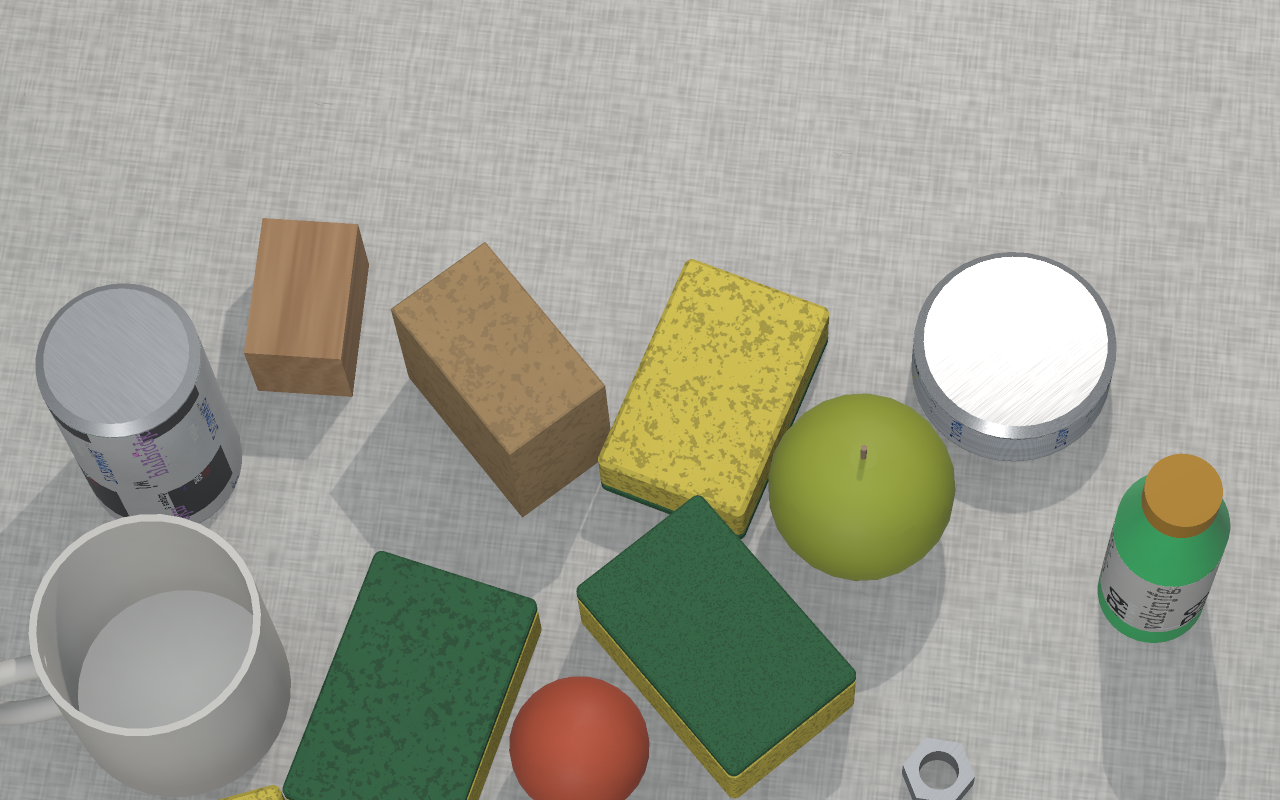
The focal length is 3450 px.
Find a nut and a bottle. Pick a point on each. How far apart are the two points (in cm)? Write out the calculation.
Nut: pixel (944, 754), depth ≈ 140.8 cm
Bottle: pixel (1164, 550), depth ≈ 134.2 cm
Difference across the image ≈ 11.7 cm
Depth difference = 140.8 − 134.2 = 6.6 cm
Distance = √(difference across the image² + depth difference²) = √(11.7² + 6.6²) = 13.4 cm
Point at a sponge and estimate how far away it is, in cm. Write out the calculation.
Location: (716, 646)
Opposite edges: (631, 544), (802, 745)
Span in pixels = √((802 − 631)² + (745 − 544)²) = 264 px
Actual span ≈ 10.7 cm
Depth = focal length × actual span / span in pixels = 3450 × 10.7 / 264 = 139.8 cm
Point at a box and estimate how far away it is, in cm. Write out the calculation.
Location: (503, 378)
Opposite edges: (427, 283), (581, 473)
Span in pixels = √((581 − 427)² + (473 − 283)²) = 245 px
Actual span ≈ 10.8 cm
Depth = focal length × actual span / span in pixels = 3450 × 10.8 / 245 = 152.1 cm
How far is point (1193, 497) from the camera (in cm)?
132.4
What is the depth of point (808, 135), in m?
1.524
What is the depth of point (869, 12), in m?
1.545
